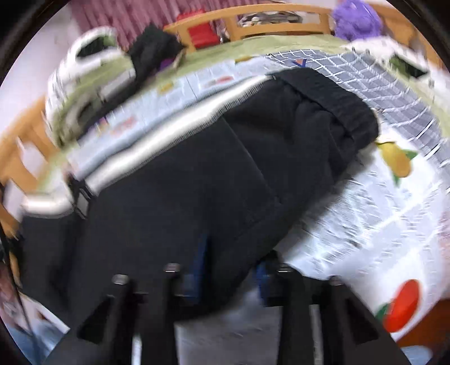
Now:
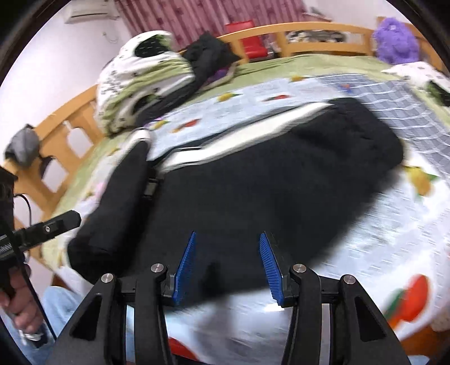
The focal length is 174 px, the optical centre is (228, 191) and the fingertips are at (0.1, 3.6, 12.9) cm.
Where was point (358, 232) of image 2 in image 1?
[322, 236]
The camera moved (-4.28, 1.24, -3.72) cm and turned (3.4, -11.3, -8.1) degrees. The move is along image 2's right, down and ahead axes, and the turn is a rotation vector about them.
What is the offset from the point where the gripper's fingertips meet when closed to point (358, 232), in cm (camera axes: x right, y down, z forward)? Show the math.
In image 1: (322, 236)
Lens distortion: noticeable, but triangulation still works here
Corrected for the turn = (322, 236) rotated by (-3.4, 11.3, 8.1) degrees = (365, 272)
Shift in y = 272 − 232 = 40 px
Pixels from centre = 272 − 191 = 81 px
Depth = (focal length × move down − pixels from centre × move ahead) / shift = (174 × 1.24 − 81 × (-3.72)) / 40 = (215.76 − (-301.32)) / 40 = 517.08 / 40 = 12.9 cm
Right of the camera ≈ 12.5 cm
Down from the camera ≈ 3.9 cm
Offset = (right, down, depth) − fingertips = (12.5, 3.9, 12.9) − (0.1, 3.6, 12.9) = (12.4, 0.3, 0.0) cm
Would the fingertips close on that exact spot? no
